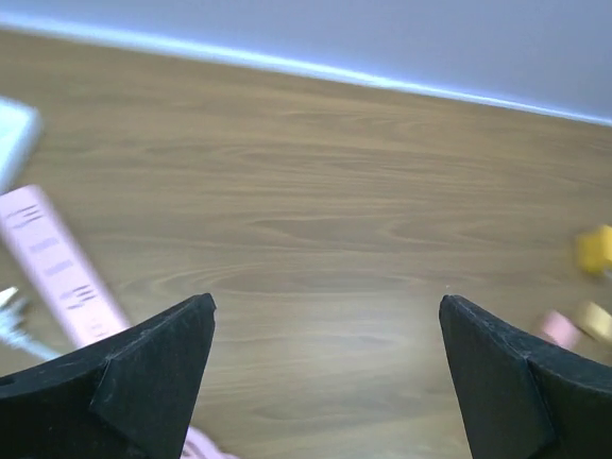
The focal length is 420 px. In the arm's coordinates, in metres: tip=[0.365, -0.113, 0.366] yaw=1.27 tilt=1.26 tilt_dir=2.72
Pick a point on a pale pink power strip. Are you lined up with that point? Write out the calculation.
Pale pink power strip: pixel (40, 242)
Where the gripper would land if it went straight down: (231, 374)
Gap right in the image ≈ -0.203 m
Gap up in the image ≈ 0.123 m
Image right, in the arm's axes = (cos(yaw), sin(yaw)) = (cos(1.27), sin(1.27)) = (0.296, 0.955)
Image up, in the arm's axes = (-sin(yaw), cos(yaw)) = (-0.955, 0.296)
Move = gap right * image right + gap up * image up = -0.203 * (0.296, 0.955) + 0.123 * (-0.955, 0.296) = (-0.178, -0.157) m
Goal = tip + move = (0.365, -0.113) + (-0.178, -0.157) = (0.187, -0.270) m
Distance to move = sqrt((-0.178)^2 + (-0.157)^2) = 0.237 m
Lined up (within 0.02 m)? 0.237 >= 0.02, so no
